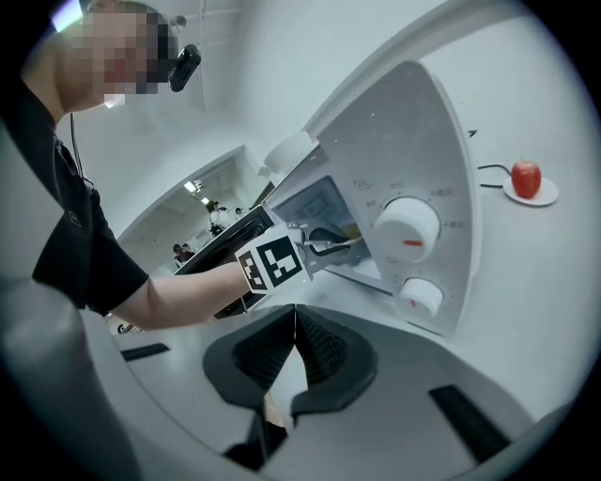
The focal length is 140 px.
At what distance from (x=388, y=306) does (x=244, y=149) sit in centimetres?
290.4

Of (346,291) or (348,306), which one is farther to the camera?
(346,291)

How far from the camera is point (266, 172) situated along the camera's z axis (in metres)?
2.447

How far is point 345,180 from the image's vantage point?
0.103 m

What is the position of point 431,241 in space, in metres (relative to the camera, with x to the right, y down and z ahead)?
(0.071, 0.002, 0.060)

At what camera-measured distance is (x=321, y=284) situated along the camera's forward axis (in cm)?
36.3

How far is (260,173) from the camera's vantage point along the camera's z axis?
2481mm

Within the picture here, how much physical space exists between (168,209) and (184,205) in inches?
21.06

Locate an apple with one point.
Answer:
(526, 176)

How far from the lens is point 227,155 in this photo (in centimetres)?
209.2

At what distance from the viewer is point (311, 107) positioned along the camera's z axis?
3.415ft

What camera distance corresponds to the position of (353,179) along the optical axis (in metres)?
0.096

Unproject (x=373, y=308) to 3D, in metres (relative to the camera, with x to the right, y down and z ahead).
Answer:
(0.132, 0.126, 0.221)

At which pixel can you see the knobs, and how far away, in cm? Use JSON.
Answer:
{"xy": [406, 228], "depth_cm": 6.7}

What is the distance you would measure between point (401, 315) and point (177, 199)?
5.381m

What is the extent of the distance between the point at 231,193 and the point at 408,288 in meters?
6.050

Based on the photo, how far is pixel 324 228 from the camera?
25.5 cm

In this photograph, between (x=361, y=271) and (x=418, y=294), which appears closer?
(x=418, y=294)

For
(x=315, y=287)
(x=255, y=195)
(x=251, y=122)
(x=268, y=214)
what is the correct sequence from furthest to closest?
(x=255, y=195), (x=251, y=122), (x=268, y=214), (x=315, y=287)
